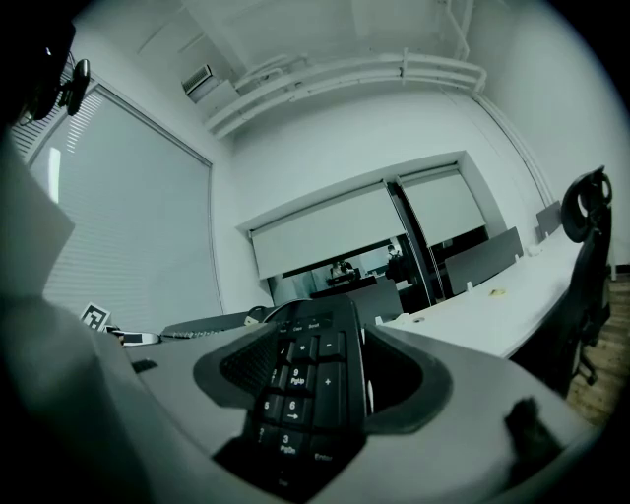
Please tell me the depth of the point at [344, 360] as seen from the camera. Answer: Approx. 8.4 cm.
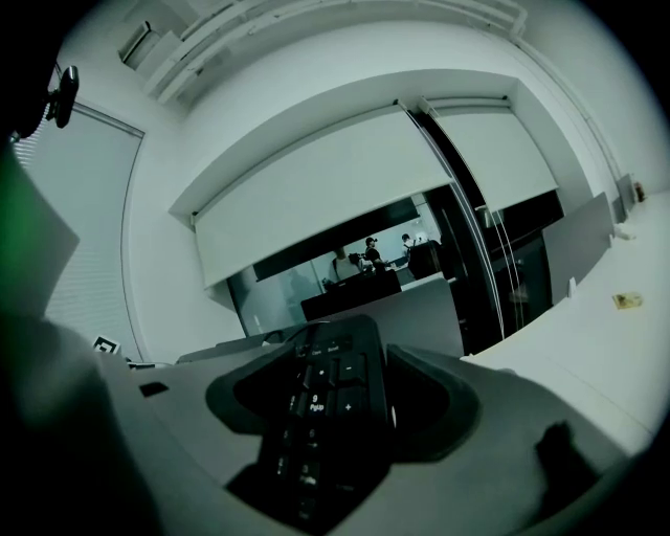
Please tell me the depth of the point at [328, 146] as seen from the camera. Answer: Approx. 69.5 cm.
